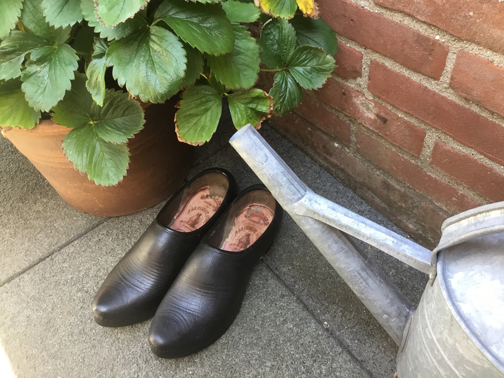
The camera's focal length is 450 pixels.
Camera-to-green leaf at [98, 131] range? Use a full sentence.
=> The estimated depth of the green leaf at [98, 131] from the camera is 604 millimeters.
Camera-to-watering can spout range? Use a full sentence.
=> The estimated depth of the watering can spout from the camera is 536 millimeters.
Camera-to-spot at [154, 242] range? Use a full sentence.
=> The estimated depth of the spot at [154, 242] from the camera is 707 millimeters.
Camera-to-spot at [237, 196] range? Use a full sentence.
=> The estimated depth of the spot at [237, 196] from the camera is 772 millimeters.
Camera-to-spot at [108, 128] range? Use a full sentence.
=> The estimated depth of the spot at [108, 128] from the camera is 605 millimeters.
